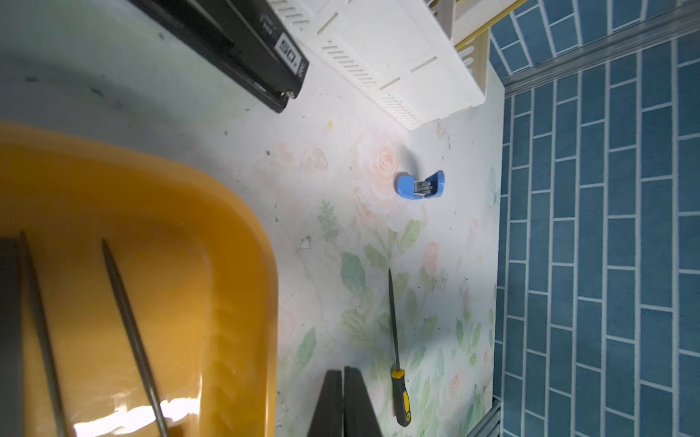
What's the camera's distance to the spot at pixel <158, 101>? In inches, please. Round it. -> I'd say 6 in.
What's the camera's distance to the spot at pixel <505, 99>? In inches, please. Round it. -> I'd say 26 in.
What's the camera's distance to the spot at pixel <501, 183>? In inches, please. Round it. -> I'd say 25 in.
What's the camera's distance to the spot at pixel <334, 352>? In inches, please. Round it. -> I'd say 9 in.
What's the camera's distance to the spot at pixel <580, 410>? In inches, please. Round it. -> I'd say 20 in.
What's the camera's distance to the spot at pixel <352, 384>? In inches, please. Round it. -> I'd say 3 in.
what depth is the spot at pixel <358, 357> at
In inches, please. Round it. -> It's 10 in away.
